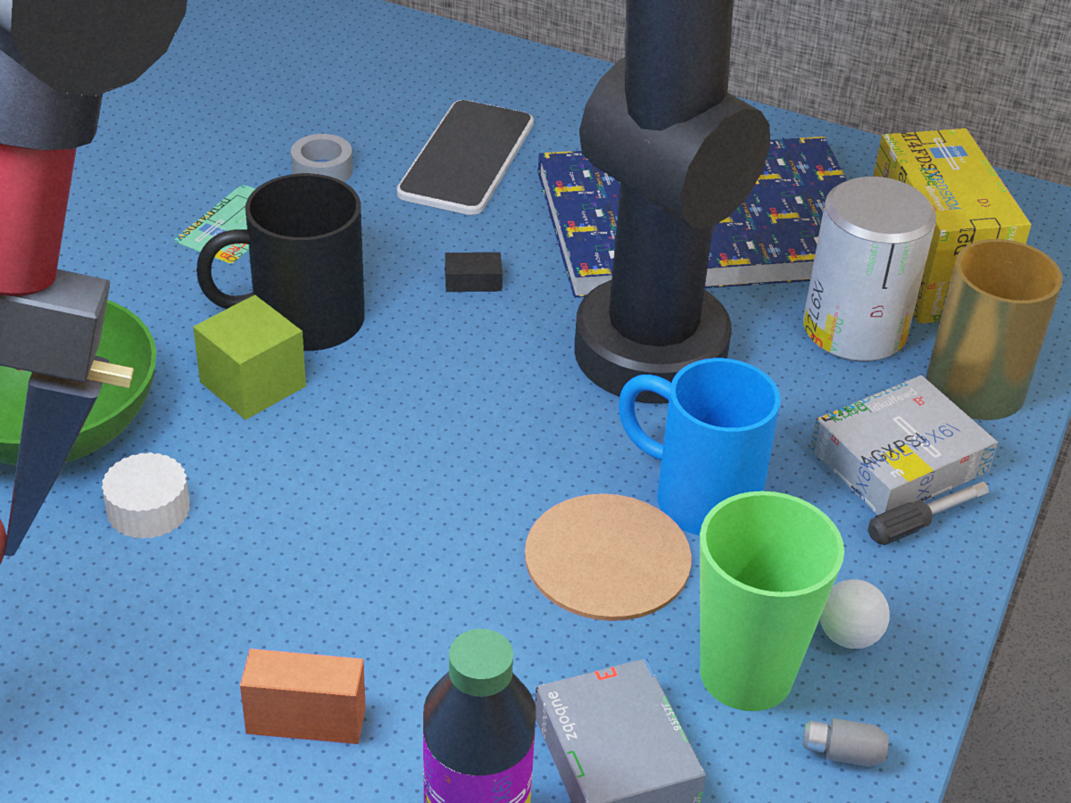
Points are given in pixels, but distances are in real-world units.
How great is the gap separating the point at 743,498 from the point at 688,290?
0.728ft

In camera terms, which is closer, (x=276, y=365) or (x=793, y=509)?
(x=793, y=509)

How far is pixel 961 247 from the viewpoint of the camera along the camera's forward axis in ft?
3.82

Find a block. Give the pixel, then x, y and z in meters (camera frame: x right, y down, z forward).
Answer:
(473, 271), at (-0.044, -0.093, 1.204)

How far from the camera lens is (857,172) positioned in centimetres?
134.7

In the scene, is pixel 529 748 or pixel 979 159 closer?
pixel 529 748

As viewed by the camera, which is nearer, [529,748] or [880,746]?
[529,748]

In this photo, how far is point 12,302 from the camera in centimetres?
72.9

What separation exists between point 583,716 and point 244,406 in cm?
33.3

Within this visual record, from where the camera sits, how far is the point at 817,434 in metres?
1.09

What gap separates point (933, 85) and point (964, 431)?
0.46 metres

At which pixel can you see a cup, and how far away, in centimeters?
(753, 621), 88.0 centimeters

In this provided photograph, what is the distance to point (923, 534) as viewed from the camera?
3.445 ft

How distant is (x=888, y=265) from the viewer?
1.11 meters

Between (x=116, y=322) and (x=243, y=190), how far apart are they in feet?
0.73

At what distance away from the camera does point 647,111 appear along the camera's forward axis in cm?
100.4

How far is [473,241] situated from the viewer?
1.26 m

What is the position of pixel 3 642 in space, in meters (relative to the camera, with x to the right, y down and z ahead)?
(-0.303, 0.137, 0.958)

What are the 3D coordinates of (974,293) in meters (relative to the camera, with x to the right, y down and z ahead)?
(0.280, -0.069, 1.075)
